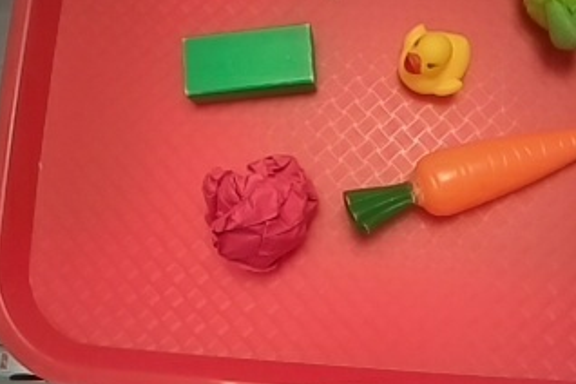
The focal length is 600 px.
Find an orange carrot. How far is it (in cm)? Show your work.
Pixel: (488, 174)
Opposite edges: (472, 144), (486, 202)
Size in the image = sqrt((486 - 472)^2 + (202 - 144)^2) = 60 px
Physical size: about 2.7 cm
Distance = focal length * physical size / size in the image = 600 * 2.7 / 60 = 27.0 cm
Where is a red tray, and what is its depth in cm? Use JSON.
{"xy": [49, 314], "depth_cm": 28.7}
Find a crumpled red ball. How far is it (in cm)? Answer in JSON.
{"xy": [258, 211], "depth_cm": 24.3}
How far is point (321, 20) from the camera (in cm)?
29.4
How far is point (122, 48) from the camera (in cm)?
29.8
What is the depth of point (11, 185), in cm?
28.4
